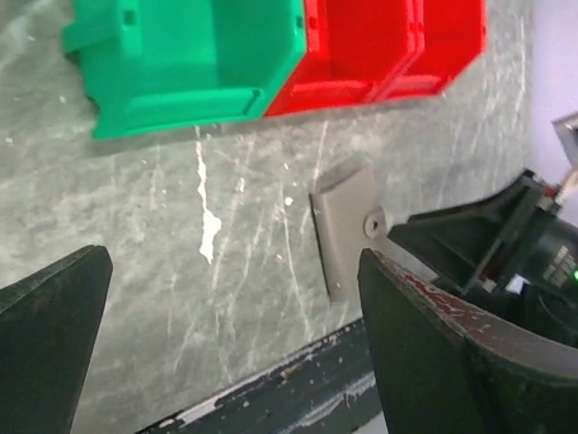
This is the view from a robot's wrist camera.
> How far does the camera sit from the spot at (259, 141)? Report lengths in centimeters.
38.6 cm
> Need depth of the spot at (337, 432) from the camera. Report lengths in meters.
0.493 m
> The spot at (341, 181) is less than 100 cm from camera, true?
Yes
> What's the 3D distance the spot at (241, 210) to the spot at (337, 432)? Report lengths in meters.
0.253 m
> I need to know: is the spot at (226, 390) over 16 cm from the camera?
Yes
